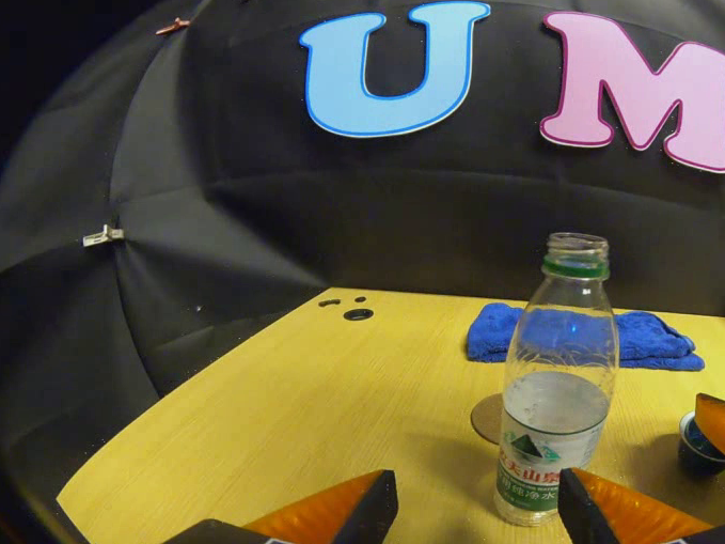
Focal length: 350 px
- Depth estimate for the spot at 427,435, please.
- It's roughly 11.7 inches from the lens.
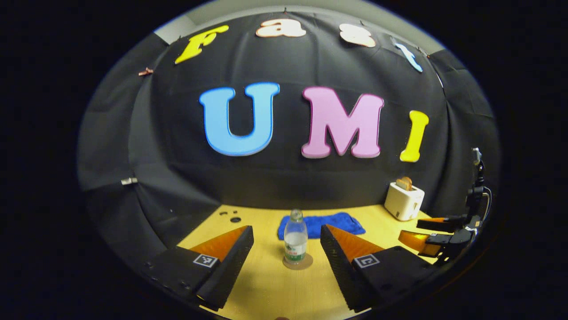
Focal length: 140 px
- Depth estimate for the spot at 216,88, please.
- It's roughly 19.1 inches from the lens.
